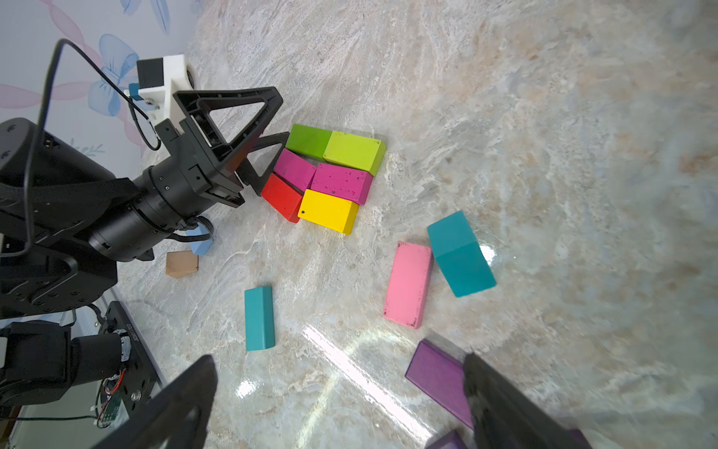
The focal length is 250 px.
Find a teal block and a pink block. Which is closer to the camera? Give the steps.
Teal block: pixel (258, 296), depth ≈ 27.6 cm
Pink block: pixel (412, 257), depth ≈ 20.2 cm
Depths: 20.2 < 27.6
Answer: pink block
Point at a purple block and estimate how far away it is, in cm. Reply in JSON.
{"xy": [295, 170], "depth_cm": 28.3}
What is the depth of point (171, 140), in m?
0.206
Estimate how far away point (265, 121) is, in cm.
21.1
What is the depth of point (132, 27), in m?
0.496
